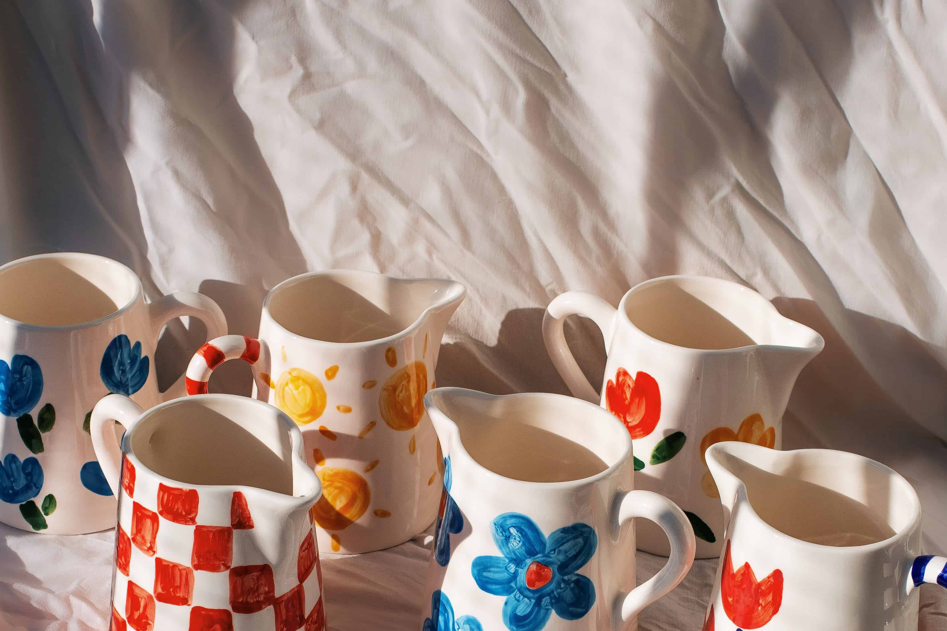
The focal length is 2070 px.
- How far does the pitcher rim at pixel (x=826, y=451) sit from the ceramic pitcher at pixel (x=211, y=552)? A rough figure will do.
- 10 inches.
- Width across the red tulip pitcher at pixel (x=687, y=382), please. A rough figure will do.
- 5 inches.
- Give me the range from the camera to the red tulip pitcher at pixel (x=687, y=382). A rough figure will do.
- 37 inches.
